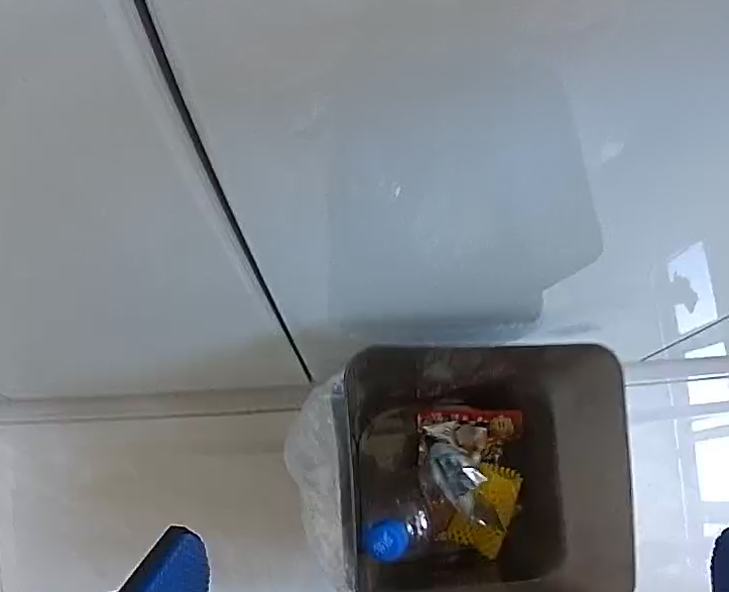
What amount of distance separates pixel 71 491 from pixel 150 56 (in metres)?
0.690

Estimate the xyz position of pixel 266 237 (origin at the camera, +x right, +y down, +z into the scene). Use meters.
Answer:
(-0.046, -0.027, 0.286)

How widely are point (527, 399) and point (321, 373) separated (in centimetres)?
21.5

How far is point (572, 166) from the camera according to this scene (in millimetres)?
228

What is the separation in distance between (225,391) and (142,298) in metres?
0.388

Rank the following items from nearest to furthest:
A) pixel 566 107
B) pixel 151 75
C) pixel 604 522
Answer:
1. pixel 151 75
2. pixel 566 107
3. pixel 604 522

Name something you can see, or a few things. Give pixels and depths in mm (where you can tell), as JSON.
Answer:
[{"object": "dark square bin", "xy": [600, 482], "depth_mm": 419}, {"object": "clear plastic bottle", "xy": [406, 524]}, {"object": "crumpled snack wrapper", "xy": [457, 454], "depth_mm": 468}]

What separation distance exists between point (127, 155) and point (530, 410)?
41.6cm

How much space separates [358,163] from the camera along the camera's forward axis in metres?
0.224

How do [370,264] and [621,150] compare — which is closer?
[621,150]

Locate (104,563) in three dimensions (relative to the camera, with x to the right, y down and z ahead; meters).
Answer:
(-0.332, 0.314, 0.667)

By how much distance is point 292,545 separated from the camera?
675 millimetres

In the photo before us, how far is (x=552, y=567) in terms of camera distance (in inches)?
17.82

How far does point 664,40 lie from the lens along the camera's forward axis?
0.497 feet

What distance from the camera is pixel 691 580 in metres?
0.650

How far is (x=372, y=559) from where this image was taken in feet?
1.468

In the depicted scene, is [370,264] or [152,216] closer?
[152,216]

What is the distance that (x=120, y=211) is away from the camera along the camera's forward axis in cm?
24.6
